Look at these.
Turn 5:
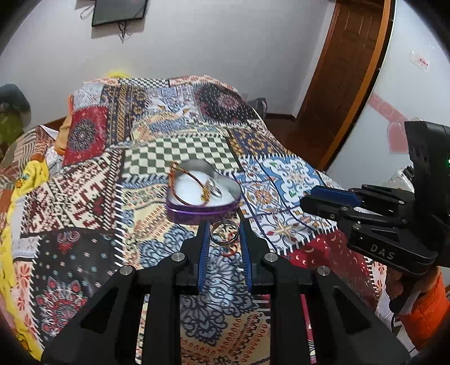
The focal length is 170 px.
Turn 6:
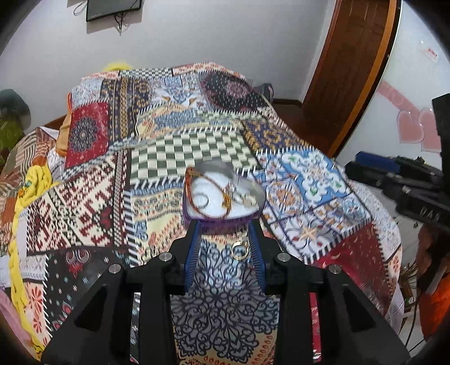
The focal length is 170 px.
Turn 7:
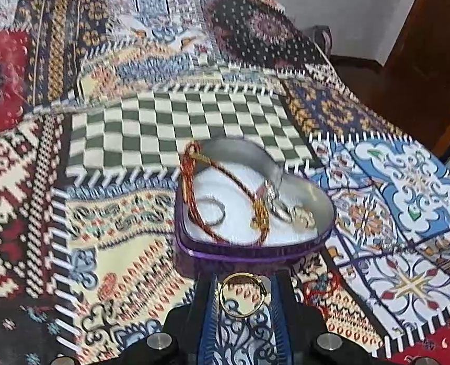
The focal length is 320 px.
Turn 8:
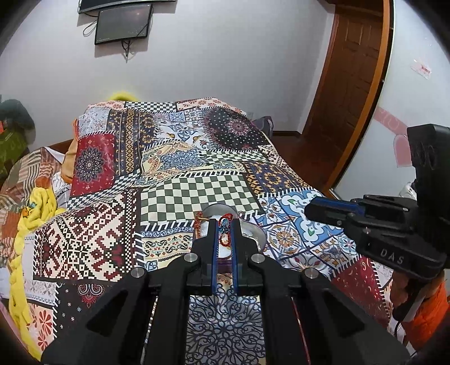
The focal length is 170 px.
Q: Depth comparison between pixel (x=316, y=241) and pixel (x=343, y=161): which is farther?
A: That's pixel (x=343, y=161).
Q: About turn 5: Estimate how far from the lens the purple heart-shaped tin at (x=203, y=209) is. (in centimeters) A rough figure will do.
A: It's roughly 20 centimeters from the lens.
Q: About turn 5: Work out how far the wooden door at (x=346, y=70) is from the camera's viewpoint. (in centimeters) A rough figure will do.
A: The camera is 121 centimeters from the wooden door at (x=346, y=70).
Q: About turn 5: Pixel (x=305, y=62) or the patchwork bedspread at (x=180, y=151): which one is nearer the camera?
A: Pretty sure it's the patchwork bedspread at (x=180, y=151).
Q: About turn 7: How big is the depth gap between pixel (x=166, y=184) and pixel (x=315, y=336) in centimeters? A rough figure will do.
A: Around 14 centimeters, I think.
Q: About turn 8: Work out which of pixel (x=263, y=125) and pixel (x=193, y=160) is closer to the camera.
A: Pixel (x=193, y=160).
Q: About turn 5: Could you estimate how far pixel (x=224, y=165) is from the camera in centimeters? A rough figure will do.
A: Roughly 31 centimeters.
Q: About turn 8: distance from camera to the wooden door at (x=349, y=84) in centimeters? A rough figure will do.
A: Looks like 127 centimeters.
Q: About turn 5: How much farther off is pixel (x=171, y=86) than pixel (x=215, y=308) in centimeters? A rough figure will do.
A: Roughly 55 centimeters farther from the camera.
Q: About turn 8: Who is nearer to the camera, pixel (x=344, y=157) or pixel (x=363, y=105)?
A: I'd say pixel (x=344, y=157).
